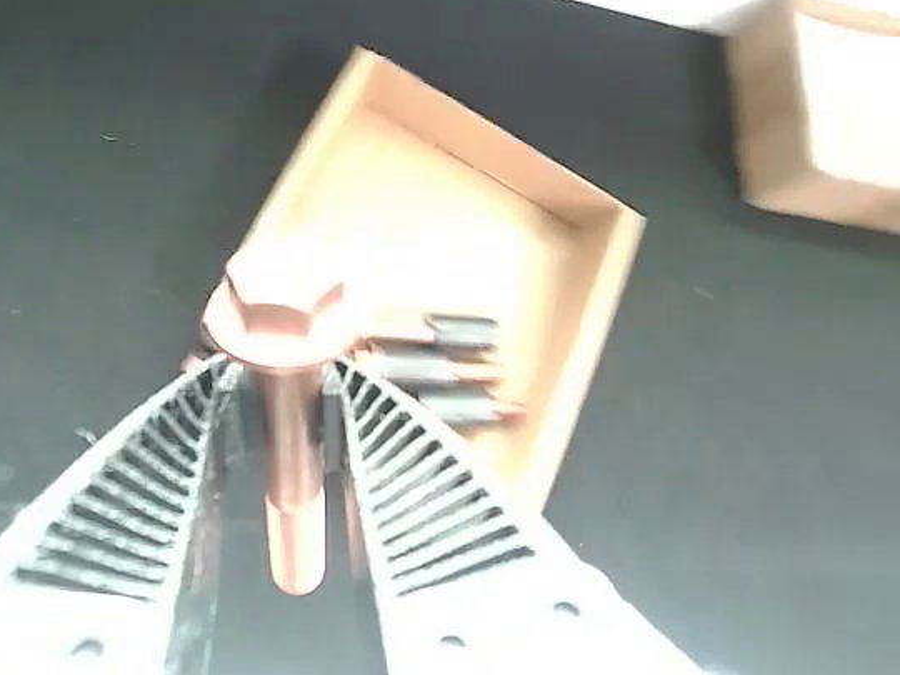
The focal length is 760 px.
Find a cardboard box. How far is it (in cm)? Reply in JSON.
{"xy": [457, 219], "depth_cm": 38.3}
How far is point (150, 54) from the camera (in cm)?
37.2
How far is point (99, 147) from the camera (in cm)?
35.2
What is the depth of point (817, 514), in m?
0.39
